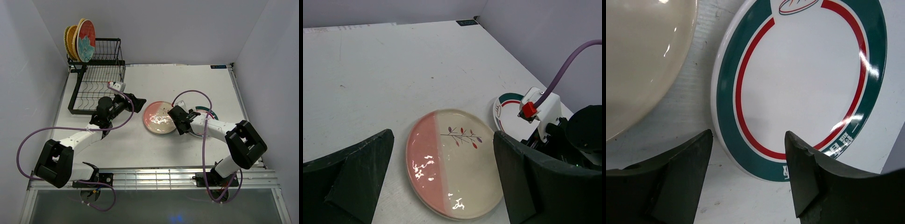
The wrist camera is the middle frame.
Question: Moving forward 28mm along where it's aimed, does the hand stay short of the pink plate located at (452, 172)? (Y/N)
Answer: Y

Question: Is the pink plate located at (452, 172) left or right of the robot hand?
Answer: right

